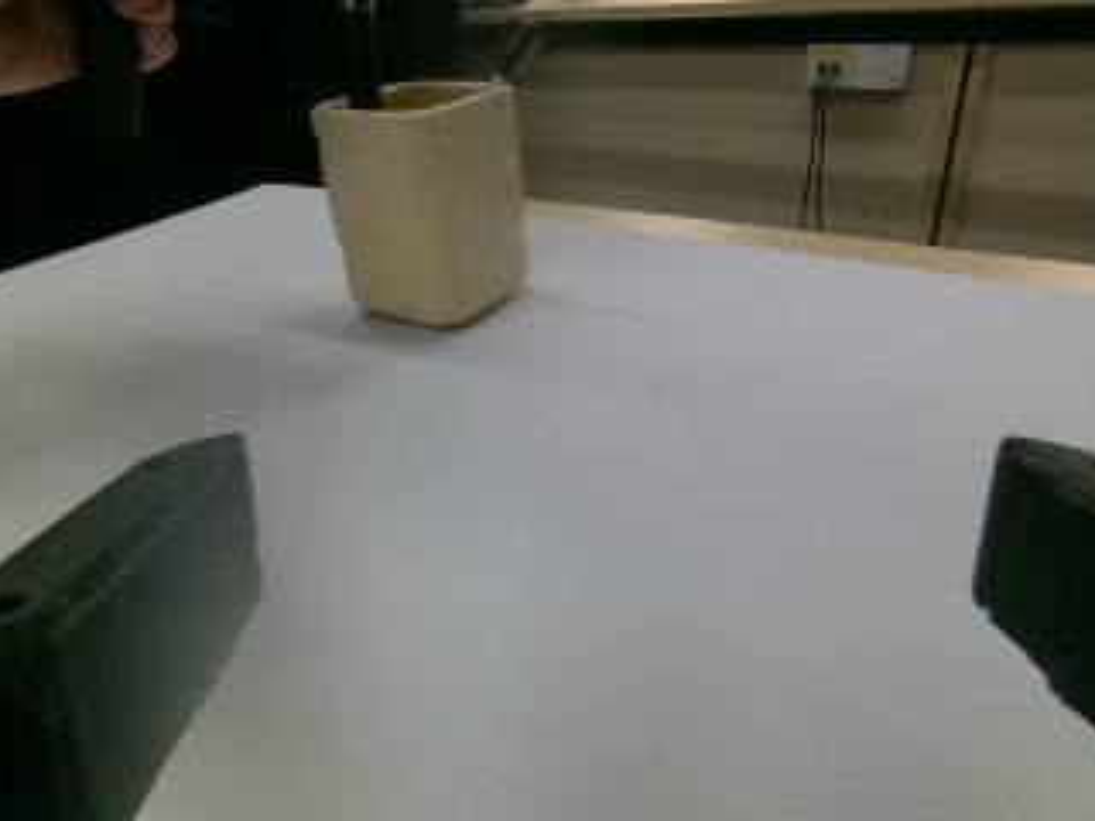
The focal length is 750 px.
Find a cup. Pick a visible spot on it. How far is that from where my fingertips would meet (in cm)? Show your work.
Where the fingertips would meet: pixel (605, 453), depth ≈ 11.2 cm
Cup: pixel (422, 155), depth ≈ 33.2 cm
Forward = object depth − fingertip depth = 33.2 − 11.2 = 22.0 cm
Right of the fingertips ≈ -6.4 cm
Down from the fingertips ≈ -12.0 cm
Distance = √(forward² + right² + down²) = √(22.0² + (-6.4)² + (-12.0)²) = 25.9 cm
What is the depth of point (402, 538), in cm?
24.8
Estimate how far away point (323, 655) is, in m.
0.209
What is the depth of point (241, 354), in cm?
38.0
